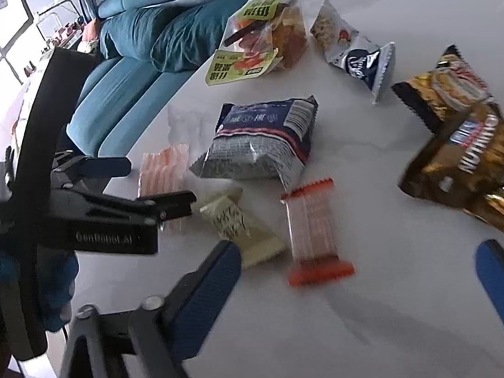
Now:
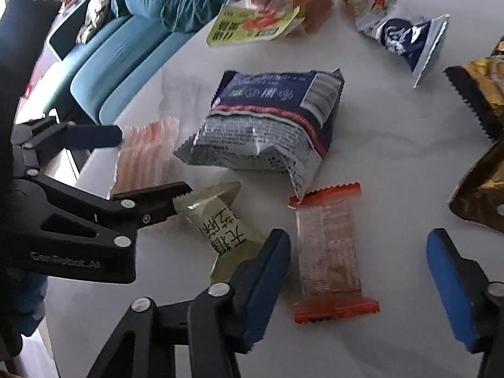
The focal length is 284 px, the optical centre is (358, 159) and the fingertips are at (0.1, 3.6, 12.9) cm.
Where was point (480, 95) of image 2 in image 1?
[423, 102]
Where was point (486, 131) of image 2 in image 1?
[430, 129]
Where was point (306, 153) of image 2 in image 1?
[290, 158]
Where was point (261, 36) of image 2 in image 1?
[250, 74]
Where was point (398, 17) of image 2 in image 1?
[357, 48]
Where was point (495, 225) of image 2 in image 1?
[443, 200]
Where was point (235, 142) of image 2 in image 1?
[237, 154]
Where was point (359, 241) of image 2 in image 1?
[335, 221]
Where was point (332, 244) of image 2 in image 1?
[313, 225]
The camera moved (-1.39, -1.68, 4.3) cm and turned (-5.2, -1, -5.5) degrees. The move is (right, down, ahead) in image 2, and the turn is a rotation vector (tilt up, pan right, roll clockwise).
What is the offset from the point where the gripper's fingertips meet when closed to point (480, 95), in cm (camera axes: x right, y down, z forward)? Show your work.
Match in image 1: (423, 102)
Lens distortion: too large to triangulate
Depth ≈ 14.0 cm
Right of the camera ≈ 6.6 cm
Down from the camera ≈ -3.4 cm
Offset = (right, down, depth) − fingertips = (6.6, -3.4, 14.0) − (0.1, 3.6, 12.9) = (6.5, -7.0, 1.1) cm
Between the fingers? no
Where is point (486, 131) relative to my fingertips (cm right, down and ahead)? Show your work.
Match in image 1: (430, 129)
Lens distortion: too large to triangulate
Depth ≈ 14.2 cm
Right of the camera ≈ 6.9 cm
Down from the camera ≈ -1.5 cm
Offset = (right, down, depth) − fingertips = (6.9, -1.5, 14.2) − (0.1, 3.6, 12.9) = (6.8, -5.1, 1.3) cm
Between the fingers? no
